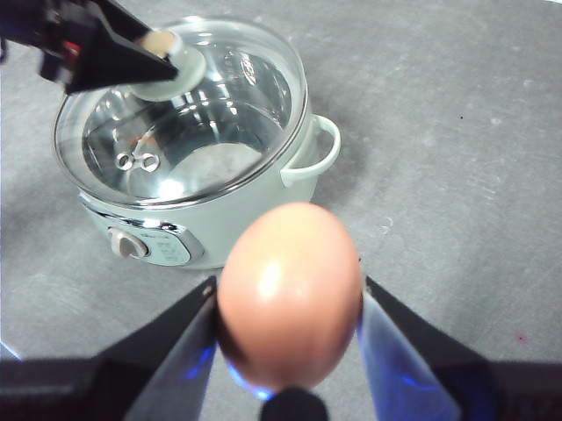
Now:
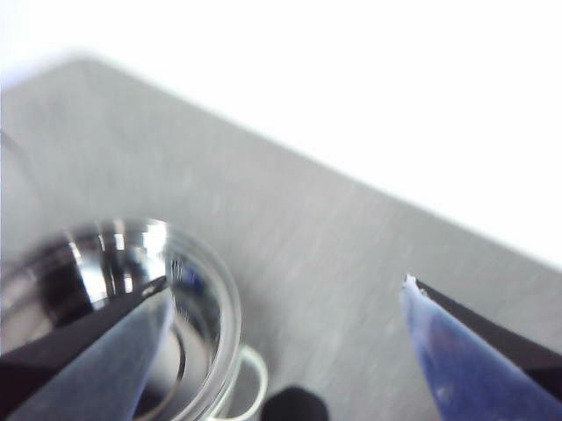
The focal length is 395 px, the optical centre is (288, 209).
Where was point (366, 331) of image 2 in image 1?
[465, 127]
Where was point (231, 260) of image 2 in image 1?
[309, 82]
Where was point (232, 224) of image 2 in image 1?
[307, 50]
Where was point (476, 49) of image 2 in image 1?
out of view
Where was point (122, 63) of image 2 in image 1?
out of view
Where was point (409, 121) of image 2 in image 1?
out of view
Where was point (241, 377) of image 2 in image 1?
[329, 176]
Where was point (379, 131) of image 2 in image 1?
out of view
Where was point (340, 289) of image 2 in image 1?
[432, 92]
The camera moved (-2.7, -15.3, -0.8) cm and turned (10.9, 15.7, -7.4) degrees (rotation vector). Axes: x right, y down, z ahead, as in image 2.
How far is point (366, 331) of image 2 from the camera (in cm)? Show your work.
In image 1: (465, 127)
Lens distortion: small
Without the rotation = (465, 127) rotated by (-10.9, -15.7, 7.4) degrees = (348, 221)
Disparity in y = 221 − 331 = -110 px
Pixels from centre = 221 − 209 = 12 px
Depth = (focal length × move down − pixels from centre × move ahead) ÷ disparity = (395 × (-15.3) − 12 × (-0.8)) ÷ (-110) = (-6043.5 − (-9.6)) ÷ (-110) = -6033.9 ÷ (-110) = 54.9 cm
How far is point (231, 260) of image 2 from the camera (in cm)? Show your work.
In image 1: (309, 82)
Lens distortion: small
Without the rotation = (309, 82) rotated by (-10.9, -15.7, 7.4) degrees = (212, 156)
Disparity in y = 156 − 260 = -104 px
Pixels from centre = 156 − 209 = -53 px
Depth = (focal length × move down − pixels from centre × move ahead) ÷ disparity = (395 × (-15.3) − (-53) × (-0.8)) ÷ (-104) = (-6043.5 − 42.4) ÷ (-104) = -6085.9 ÷ (-104) = 58.5 cm
